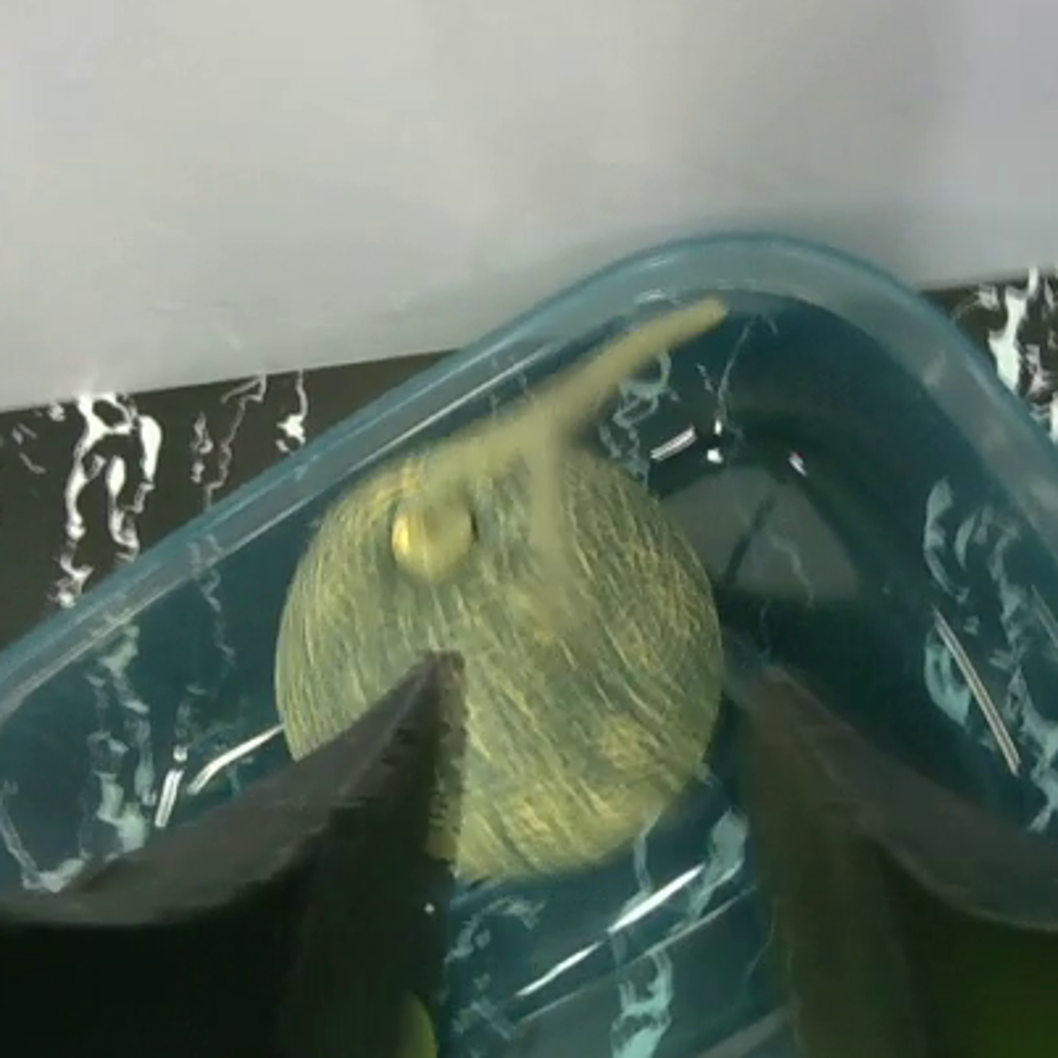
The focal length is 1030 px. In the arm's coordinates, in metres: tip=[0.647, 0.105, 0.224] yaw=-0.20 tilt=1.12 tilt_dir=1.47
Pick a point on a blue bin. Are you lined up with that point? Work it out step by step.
Blue bin: at (904, 548)
Spot straight below the gripper: (694, 735)
Offset right in the image: about 0.060 m
Offset up in the image: about 0.065 m
Image right, in the arm's axes = (cos(yaw), sin(yaw)) = (cos(-0.20), sin(-0.20)) = (0.980, -0.199)
Image up, in the arm's axes = (-sin(yaw), cos(yaw)) = (0.199, 0.980)
Move = offset right * image right + offset up * image up = 0.060 * (0.980, -0.199) + 0.065 * (0.199, 0.980) = (0.072, 0.052) m
Goal = tip + move = (0.647, 0.105) + (0.072, 0.052) = (0.719, 0.157) m
Length of the move = sqrt(0.072^2 + 0.052^2) = 0.089 m
Lined up (within 0.02 m)? 0.089 >= 0.02, so no
